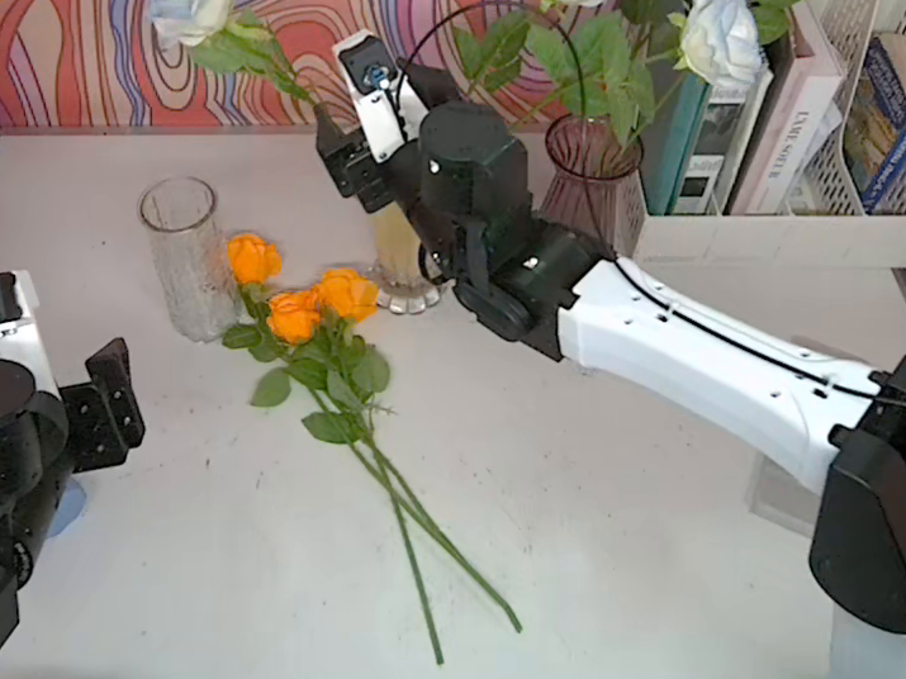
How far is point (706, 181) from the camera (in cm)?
102.5
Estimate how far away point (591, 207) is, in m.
0.950
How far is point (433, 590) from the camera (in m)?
0.856
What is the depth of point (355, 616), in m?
0.844
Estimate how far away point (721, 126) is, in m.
0.958
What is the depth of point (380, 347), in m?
1.012
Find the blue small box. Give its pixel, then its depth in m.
(883, 134), 1.030 m
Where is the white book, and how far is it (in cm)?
(809, 96), 91.4 cm
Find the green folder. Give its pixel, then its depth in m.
(681, 95), 0.897 m
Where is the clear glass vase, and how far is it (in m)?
(189, 250), 0.906 m
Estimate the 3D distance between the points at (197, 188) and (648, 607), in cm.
58.1
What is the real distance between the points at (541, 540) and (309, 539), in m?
0.225
